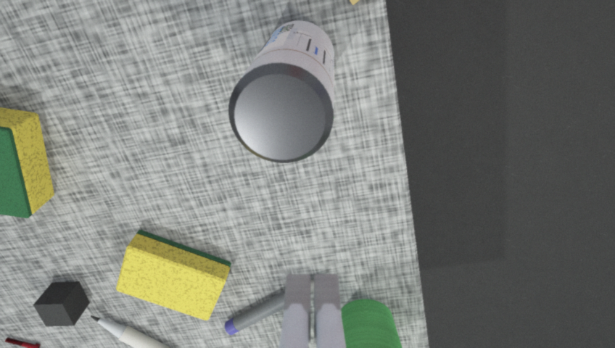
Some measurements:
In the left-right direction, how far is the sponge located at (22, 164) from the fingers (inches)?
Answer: 9.6 inches left
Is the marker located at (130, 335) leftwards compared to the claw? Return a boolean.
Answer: True
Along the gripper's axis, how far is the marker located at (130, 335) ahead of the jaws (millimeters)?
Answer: 220 millimeters
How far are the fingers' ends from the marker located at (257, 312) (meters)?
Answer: 0.333 meters
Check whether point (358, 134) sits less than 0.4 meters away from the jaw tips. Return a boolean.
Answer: True
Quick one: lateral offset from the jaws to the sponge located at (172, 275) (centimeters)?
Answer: 13.6 centimeters left
